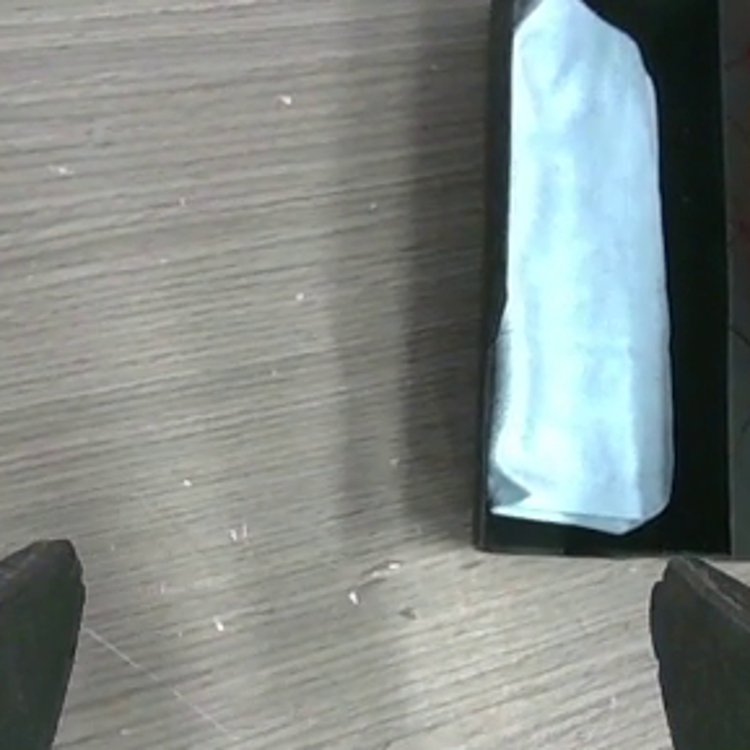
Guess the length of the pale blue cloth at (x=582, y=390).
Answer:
Approximately 13.6 centimetres.
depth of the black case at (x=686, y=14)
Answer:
Approximately 27.7 centimetres.
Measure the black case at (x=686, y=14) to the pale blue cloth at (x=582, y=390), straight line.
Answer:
Approximately 11.0 centimetres.
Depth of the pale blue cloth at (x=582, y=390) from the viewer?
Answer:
Approximately 26.6 centimetres.
